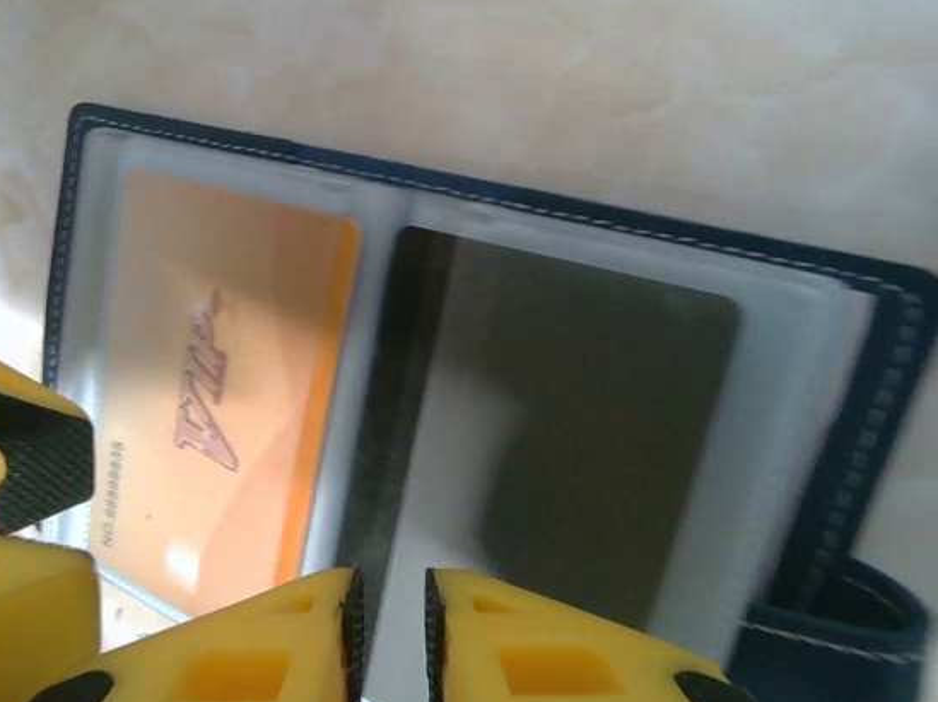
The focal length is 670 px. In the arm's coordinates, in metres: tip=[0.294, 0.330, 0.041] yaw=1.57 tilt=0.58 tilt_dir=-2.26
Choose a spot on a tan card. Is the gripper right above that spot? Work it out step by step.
Tan card: pixel (229, 284)
Where the gripper would land: (447, 552)
Offset right in the picture ≈ -0.042 m
Offset up in the picture ≈ 0.044 m
Picture right, in the arm's axes = (cos(yaw), sin(yaw)) = (cos(1.57), sin(1.57)) = (0.001, 1.000)
Picture up, in the arm's axes = (-sin(yaw), cos(yaw)) = (-1.000, 0.001)
Move = offset right × picture right + offset up × picture up = -0.042 × (0.001, 1.000) + 0.044 × (-1.000, 0.001) = (-0.044, -0.042) m
New position = tip + move = (0.294, 0.330) + (-0.044, -0.042) = (0.250, 0.288) m
Distance to move = √((-0.044)² + (-0.042)²) = 0.061 m
Lined up (within 0.02 m)? 0.061 ≥ 0.02, so no
